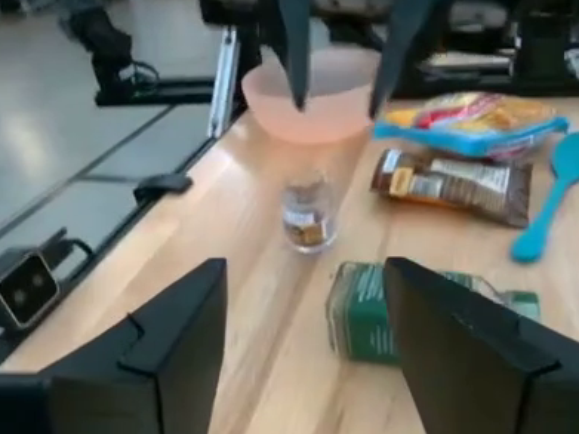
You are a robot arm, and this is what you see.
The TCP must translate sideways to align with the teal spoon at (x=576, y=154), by twenty-six centimetres to the right.
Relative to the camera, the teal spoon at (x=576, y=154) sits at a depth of forty-one centimetres.
